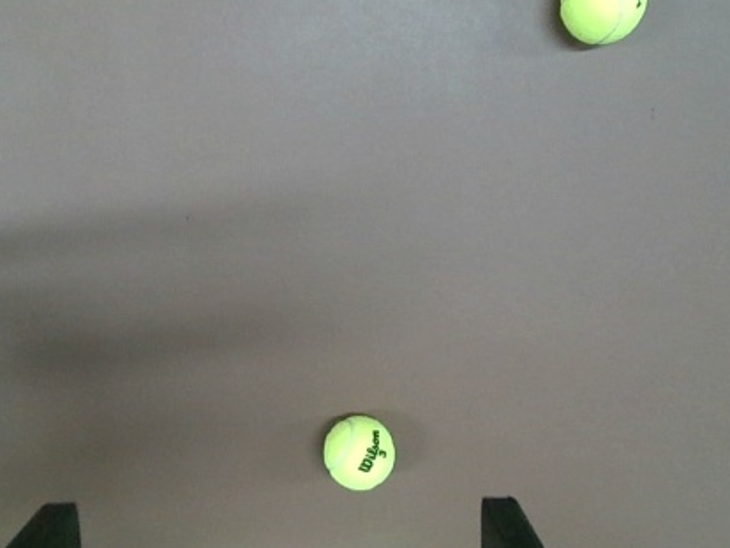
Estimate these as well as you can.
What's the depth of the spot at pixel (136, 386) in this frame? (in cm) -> 66.0 centimeters
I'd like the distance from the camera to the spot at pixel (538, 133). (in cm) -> 61.7 centimeters
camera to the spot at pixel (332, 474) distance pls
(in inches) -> 25.8 inches
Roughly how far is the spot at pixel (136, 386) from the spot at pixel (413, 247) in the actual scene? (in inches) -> 11.9 inches
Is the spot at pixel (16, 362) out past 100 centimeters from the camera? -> no
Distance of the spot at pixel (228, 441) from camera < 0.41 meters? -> no
